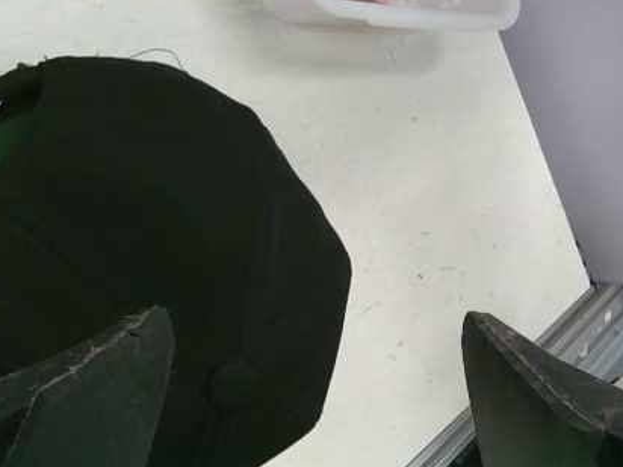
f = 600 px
Q1. Work out whether pixel (433, 443) or pixel (121, 371) is the more distant one.
A1. pixel (433, 443)

Q2. depth check: pixel (566, 318) beyond pixel (223, 331)? Reply YES or NO.
A2. YES

Q3. Please tell me the depth of pixel (422, 343) as seen from the camera. Round it. Say it as you would aloud.
A3. sixty centimetres

Q4. Give me the range from the camera to pixel (490, 304). Round it. Say it as you would aloud.
A4. sixty-seven centimetres

Q5. Quick one: depth of pixel (490, 88)? Round it. Say it as you would aloud.
A5. seventy-two centimetres

Q6. How much is the distance from pixel (223, 331) to pixel (433, 443)? Round it. Say it as you would aloud.
A6. forty-six centimetres

